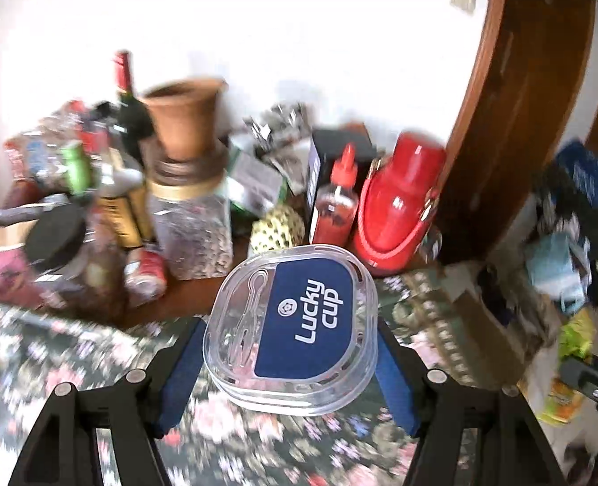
Q: Where along the depth axis is the spot at (x=415, y=188), counting from the camera? I need it in meters.
A: 0.299 m
Q: What is the Euclidean distance between the spot at (x=191, y=431) and the spot at (x=138, y=136)? I need it in meters.
A: 0.367 m
Q: Checking: how far is the spot at (x=463, y=374) from my camera right now? I need it in meters.
A: 0.289 m
Q: Please report the distance between the lens and the spot at (x=238, y=479). I need it in meters.
A: 0.191 m
Q: I need to know which is nearer the camera, the spot at (x=191, y=431) or the spot at (x=138, y=136).
A: the spot at (x=191, y=431)
Q: does the spot at (x=254, y=350) exceed 0.071 m in distance from the camera
Write 1 for yes and 0 for no.
A: 1
Q: distance camera the spot at (x=498, y=228)
I need it in meters.
A: 1.317 m
